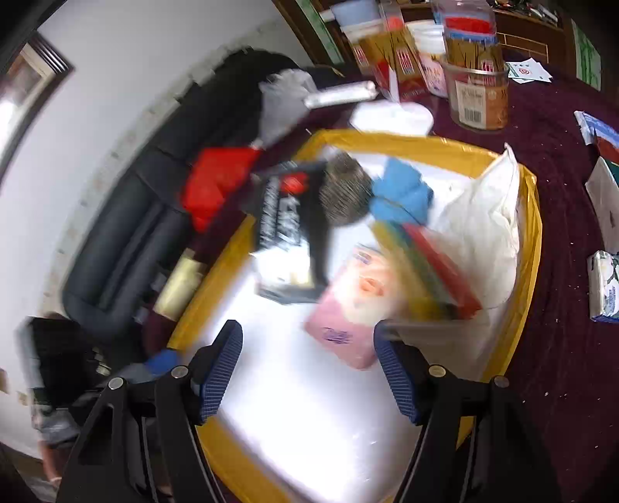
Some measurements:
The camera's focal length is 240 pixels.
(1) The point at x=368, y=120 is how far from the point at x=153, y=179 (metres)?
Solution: Approximately 0.95 metres
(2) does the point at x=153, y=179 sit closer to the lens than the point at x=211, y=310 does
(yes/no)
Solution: No
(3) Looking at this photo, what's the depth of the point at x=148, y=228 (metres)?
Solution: Approximately 0.86 metres
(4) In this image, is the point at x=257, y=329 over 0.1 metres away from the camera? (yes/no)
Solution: Yes
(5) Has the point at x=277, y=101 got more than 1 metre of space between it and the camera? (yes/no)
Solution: No
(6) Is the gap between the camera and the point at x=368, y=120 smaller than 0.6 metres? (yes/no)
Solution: Yes
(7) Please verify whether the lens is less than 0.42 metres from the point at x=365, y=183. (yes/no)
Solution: Yes
